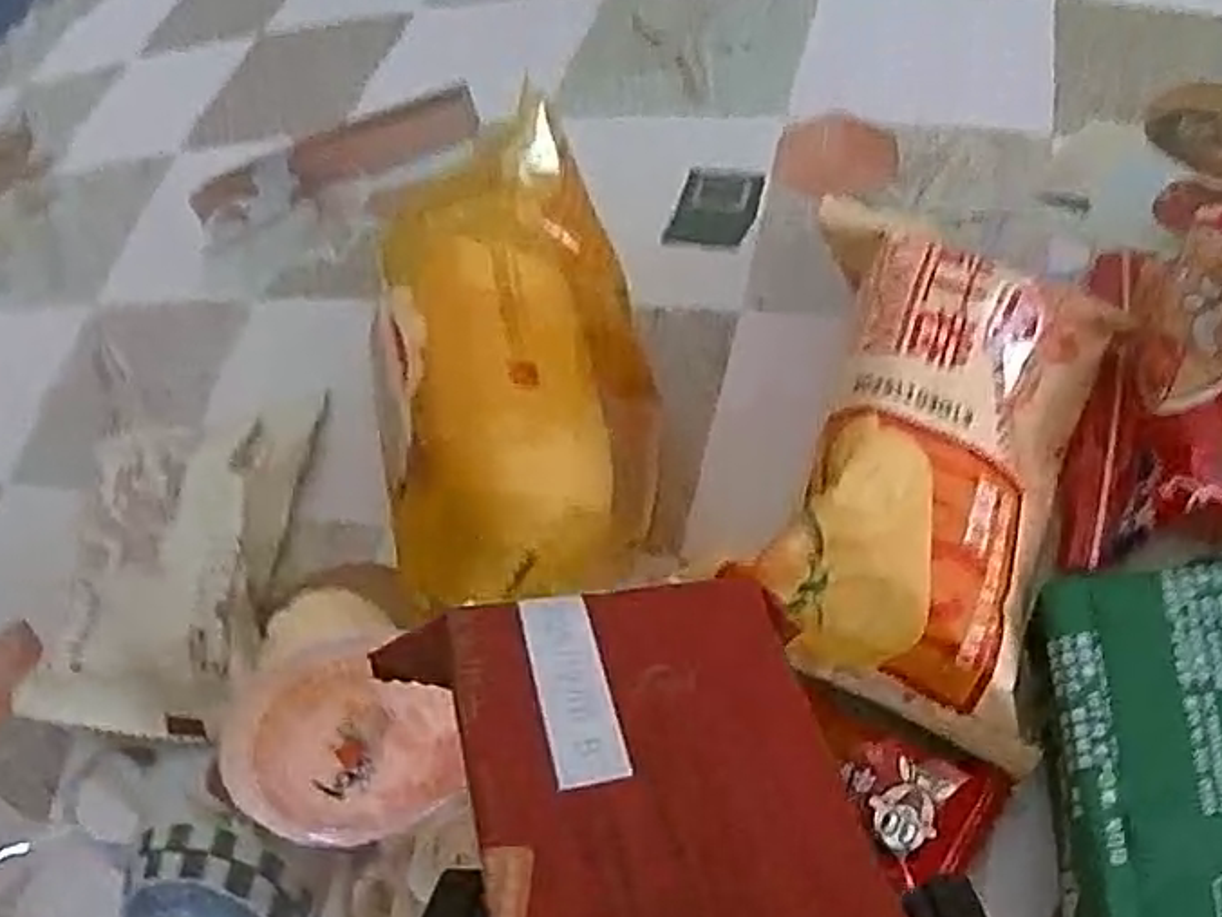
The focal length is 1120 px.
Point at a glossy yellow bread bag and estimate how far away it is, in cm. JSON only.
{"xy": [519, 391], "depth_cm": 18.6}
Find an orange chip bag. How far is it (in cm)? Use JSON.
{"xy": [935, 491], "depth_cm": 16.9}
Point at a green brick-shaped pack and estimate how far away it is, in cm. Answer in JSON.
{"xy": [1197, 780], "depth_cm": 15.4}
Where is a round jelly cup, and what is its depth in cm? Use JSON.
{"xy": [329, 762], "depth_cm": 18.7}
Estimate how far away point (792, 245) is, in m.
0.24
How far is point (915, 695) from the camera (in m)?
0.17
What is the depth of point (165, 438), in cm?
25.2
